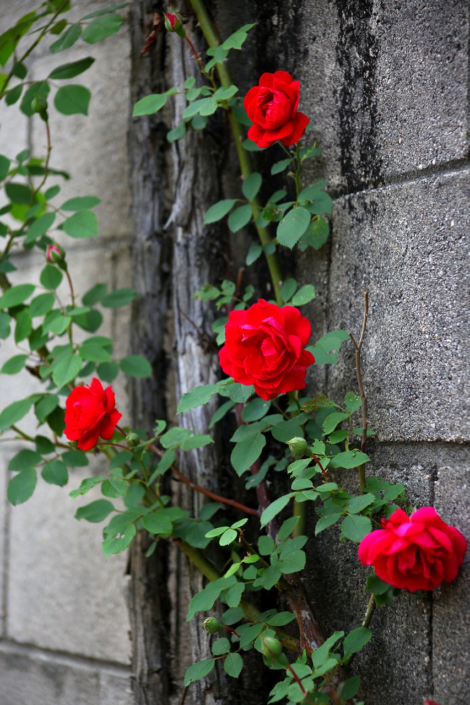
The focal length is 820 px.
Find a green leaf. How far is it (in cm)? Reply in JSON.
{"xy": [70, 69], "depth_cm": 75.3}
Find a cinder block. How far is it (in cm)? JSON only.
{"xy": [404, 305], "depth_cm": 60.3}
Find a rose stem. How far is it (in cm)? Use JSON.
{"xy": [362, 391], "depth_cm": 58.7}
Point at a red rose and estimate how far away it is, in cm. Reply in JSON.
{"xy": [414, 551], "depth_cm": 51.4}
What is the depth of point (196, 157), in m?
0.74
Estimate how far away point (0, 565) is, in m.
0.94
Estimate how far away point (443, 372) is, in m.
0.58
